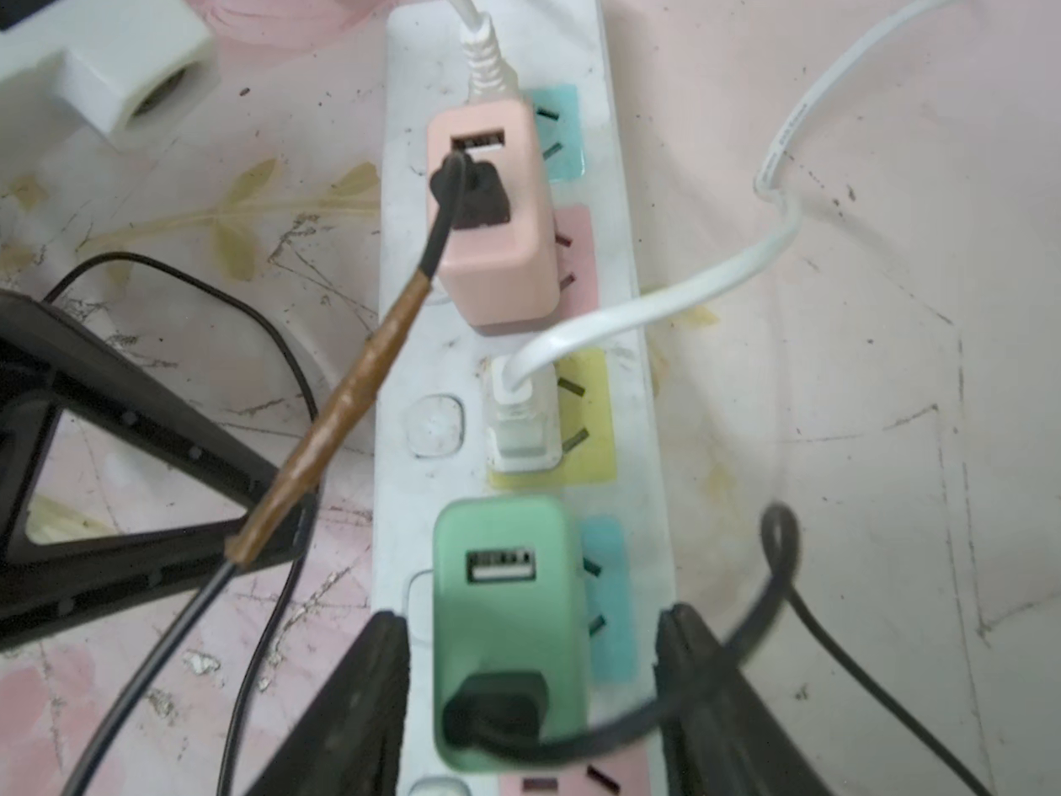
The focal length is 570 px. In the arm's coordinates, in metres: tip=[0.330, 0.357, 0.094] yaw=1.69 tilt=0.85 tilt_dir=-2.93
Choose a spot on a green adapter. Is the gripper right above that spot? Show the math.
Green adapter: pixel (508, 551)
Going straight down, the gripper lands at: (528, 643)
Error right in the picture: about -0.003 m
Error up in the picture: about 0.012 m
Picture right, in the arm's axes = (cos(yaw), sin(yaw)) = (cos(1.69), sin(1.69)) = (-0.119, 0.993)
Picture up, in the arm's axes = (-sin(yaw), cos(yaw)) = (-0.993, -0.119)
Move = error right * picture right + error up * picture up = -0.003 * (-0.119, 0.993) + 0.012 * (-0.993, -0.119) = (-0.012, -0.004) m
New position = tip + move = (0.330, 0.357) + (-0.012, -0.004) = (0.318, 0.353) m
Distance to move = sqrt((-0.012)^2 + (-0.004)^2) = 0.013 m
Lined up (within 0.02 m)? 0.013 < 0.02, so yes
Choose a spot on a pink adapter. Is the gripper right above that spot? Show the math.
Pink adapter: pixel (496, 270)
Going straight down, the gripper lands at: (528, 643)
Error right in the picture: about -0.008 m
Error up in the picture: about 0.067 m
Picture right, in the arm's axes = (cos(yaw), sin(yaw)) = (cos(1.69), sin(1.69)) = (-0.119, 0.993)
Picture up, in the arm's axes = (-sin(yaw), cos(yaw)) = (-0.993, -0.119)
Move = error right * picture right + error up * picture up = -0.008 * (-0.119, 0.993) + 0.067 * (-0.993, -0.119) = (-0.066, -0.016) m
New position = tip + move = (0.330, 0.357) + (-0.066, -0.016) = (0.264, 0.341) m
Distance to move = sqrt((-0.066)^2 + (-0.016)^2) = 0.068 m
Lined up (within 0.02 m)? 0.068 >= 0.02, so no
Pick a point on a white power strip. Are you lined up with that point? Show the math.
White power strip: pixel (546, 18)
Going straight down, the gripper lands at: (528, 643)
Error right in the picture: about 0.002 m
Error up in the picture: about 0.183 m
Picture right, in the arm's axes = (cos(yaw), sin(yaw)) = (cos(1.69), sin(1.69)) = (-0.119, 0.993)
Picture up, in the arm's axes = (-sin(yaw), cos(yaw)) = (-0.993, -0.119)
Move = error right * picture right + error up * picture up = 0.002 * (-0.119, 0.993) + 0.183 * (-0.993, -0.119) = (-0.182, -0.020) m
New position = tip + move = (0.330, 0.357) + (-0.182, -0.020) = (0.148, 0.337) m
Distance to move = sqrt((-0.182)^2 + (-0.020)^2) = 0.183 m
Lined up (within 0.02 m)? 0.183 >= 0.02, so no
